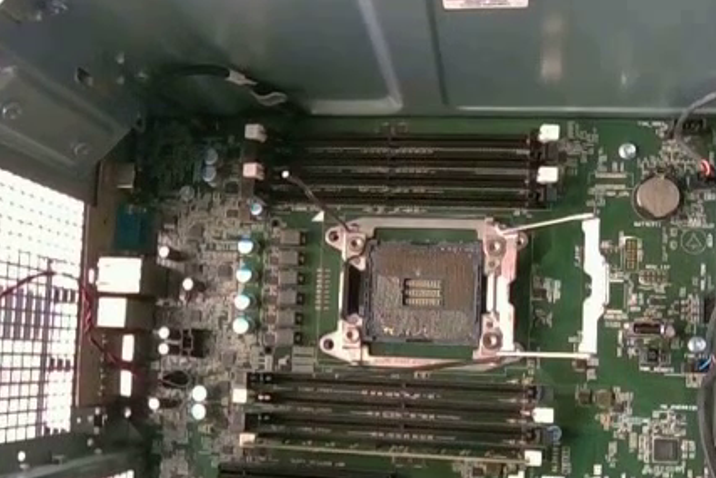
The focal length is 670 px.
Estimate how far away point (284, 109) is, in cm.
34.6
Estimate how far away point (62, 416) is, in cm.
31.3
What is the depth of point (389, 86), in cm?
31.6
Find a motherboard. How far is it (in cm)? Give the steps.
Pixel: (415, 311)
Opposite edges: (149, 393), (692, 397)
Size in the image = sqrt((692 - 149)^2 + (397 - 393)^2) = 543 px
True size: about 27.6 cm
Distance from the camera = focal length * true size / size in the image = 670 * 27.6 / 543 = 34.1 cm
